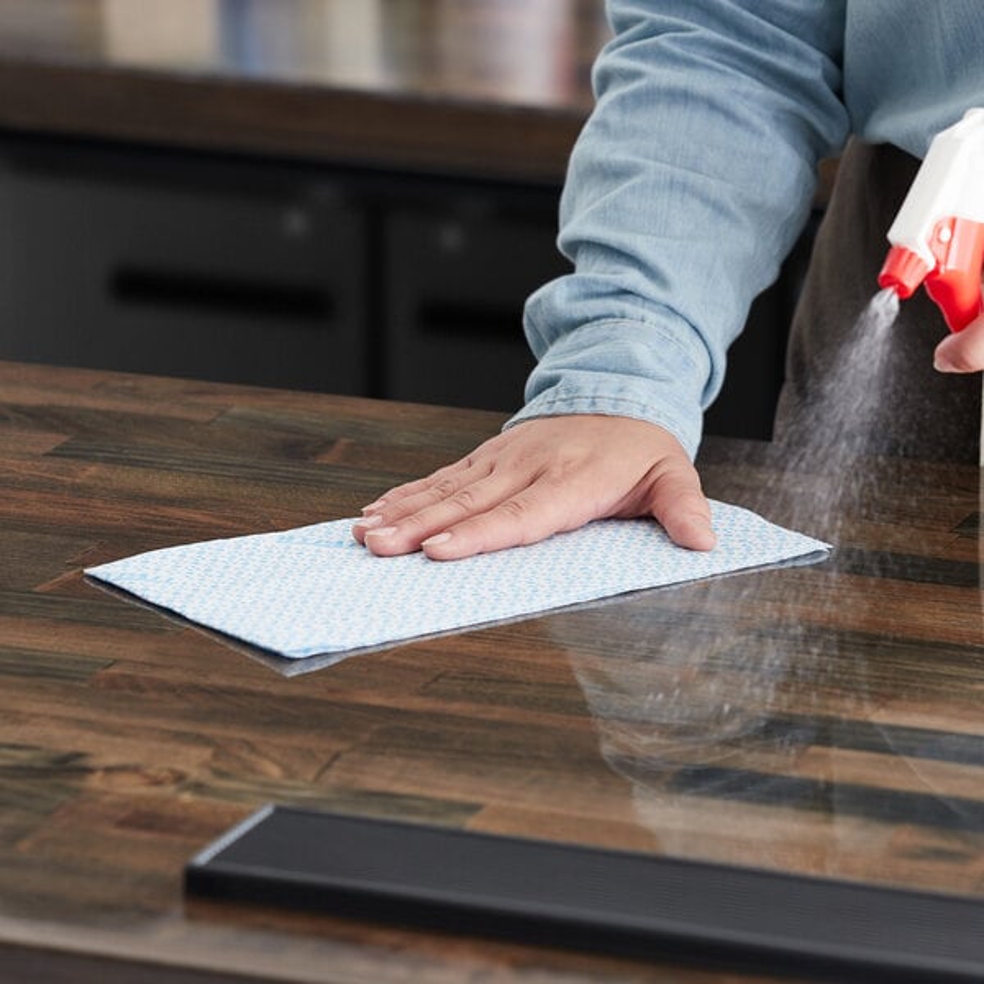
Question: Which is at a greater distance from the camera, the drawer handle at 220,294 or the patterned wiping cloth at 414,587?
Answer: the drawer handle

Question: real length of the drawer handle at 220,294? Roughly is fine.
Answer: 8 inches

